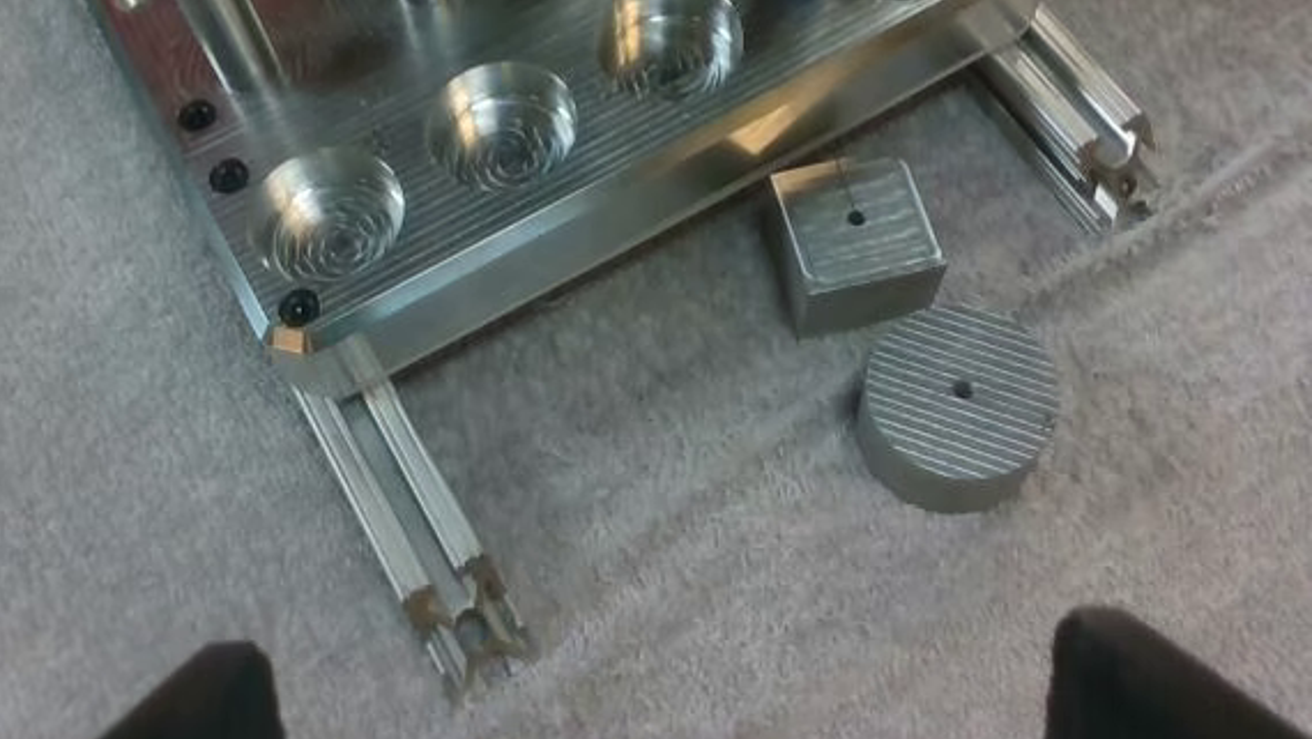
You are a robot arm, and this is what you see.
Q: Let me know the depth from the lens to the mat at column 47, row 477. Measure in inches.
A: 15.8 in
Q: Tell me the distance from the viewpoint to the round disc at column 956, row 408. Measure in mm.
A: 362 mm
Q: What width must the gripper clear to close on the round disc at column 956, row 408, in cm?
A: 5.0 cm
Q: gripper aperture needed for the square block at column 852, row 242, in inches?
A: 1.7 in
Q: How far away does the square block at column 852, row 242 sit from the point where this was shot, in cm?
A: 38.5 cm
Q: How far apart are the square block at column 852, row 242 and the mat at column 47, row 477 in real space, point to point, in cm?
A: 23.6 cm
